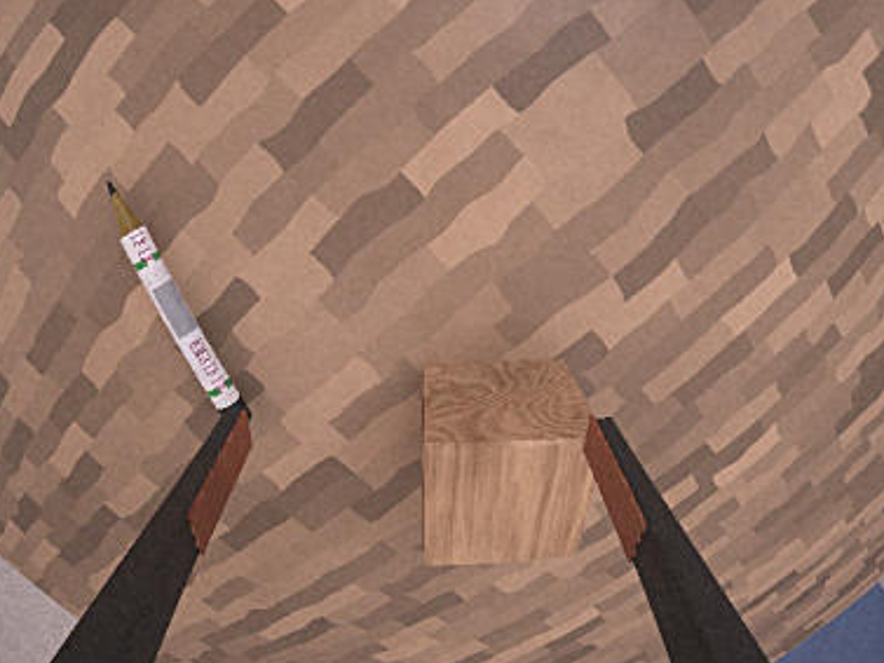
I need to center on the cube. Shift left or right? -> Pretty sure it's right.
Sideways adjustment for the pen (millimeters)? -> Best guess: 89 millimetres left.
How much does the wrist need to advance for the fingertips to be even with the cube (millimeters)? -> 26 millimetres from the fingertips.
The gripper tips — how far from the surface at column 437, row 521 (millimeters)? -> It measures 59 millimetres.
